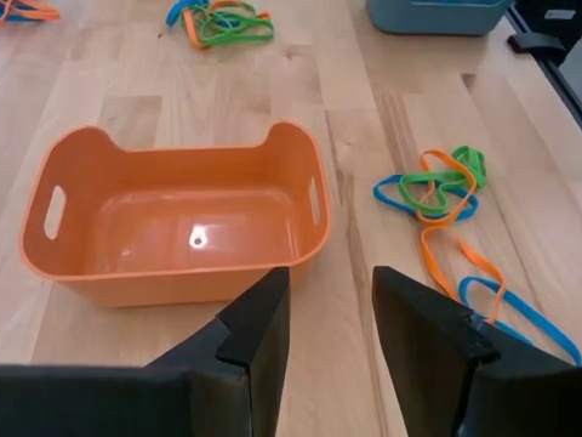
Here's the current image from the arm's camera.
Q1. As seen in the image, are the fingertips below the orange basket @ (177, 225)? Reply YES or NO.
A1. YES

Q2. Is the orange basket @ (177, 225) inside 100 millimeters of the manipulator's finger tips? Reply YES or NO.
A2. NO

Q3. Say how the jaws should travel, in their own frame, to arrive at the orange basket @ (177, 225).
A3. 90 millimeters to the left; 37 millimeters down; 151 millimeters forward

